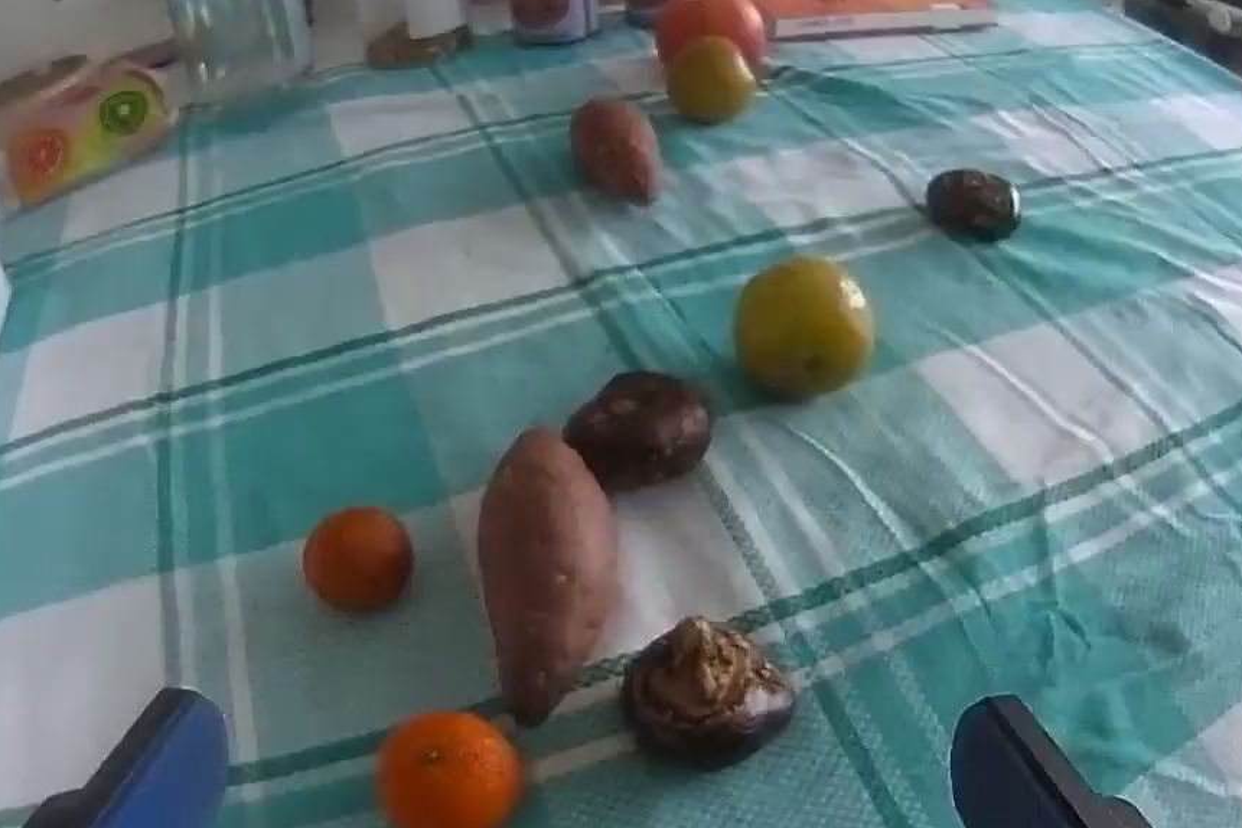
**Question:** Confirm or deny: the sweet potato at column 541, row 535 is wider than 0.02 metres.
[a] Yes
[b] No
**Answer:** a

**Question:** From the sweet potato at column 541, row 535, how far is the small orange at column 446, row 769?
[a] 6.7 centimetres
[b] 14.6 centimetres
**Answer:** a

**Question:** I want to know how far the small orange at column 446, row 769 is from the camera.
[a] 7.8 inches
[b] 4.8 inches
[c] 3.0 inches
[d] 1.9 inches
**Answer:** a

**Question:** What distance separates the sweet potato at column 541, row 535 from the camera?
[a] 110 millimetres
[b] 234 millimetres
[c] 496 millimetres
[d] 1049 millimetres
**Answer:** b

